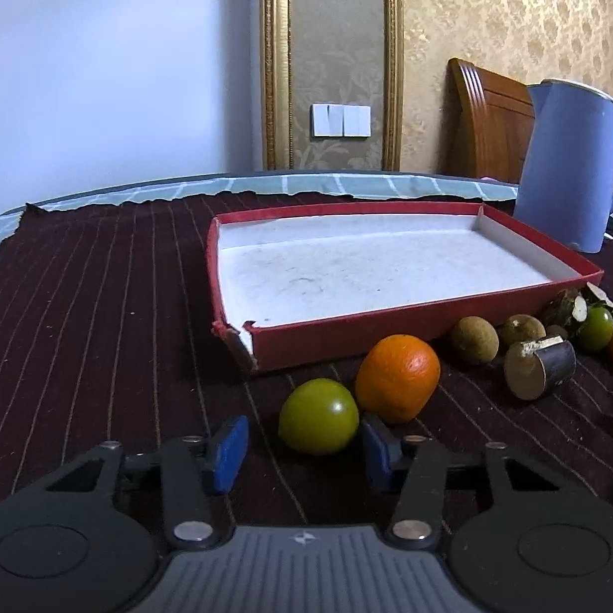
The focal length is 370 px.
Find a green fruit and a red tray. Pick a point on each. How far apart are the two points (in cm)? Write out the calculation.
Green fruit: pixel (318, 416), depth ≈ 14.6 cm
Red tray: pixel (432, 324), depth ≈ 20.9 cm
Difference in the image plane ≈ 7.8 cm
Depth difference = 20.9 - 14.6 = 6.3 cm
Straight-line distance = sqrt(difference in the image plane^2 + depth difference^2) = sqrt(7.8^2 + 6.3^2) = 10.0 cm
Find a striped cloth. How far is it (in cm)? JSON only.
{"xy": [83, 324], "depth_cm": 23.7}
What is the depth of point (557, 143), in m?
0.35
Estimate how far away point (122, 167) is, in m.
0.81
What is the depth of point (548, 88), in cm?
32.9
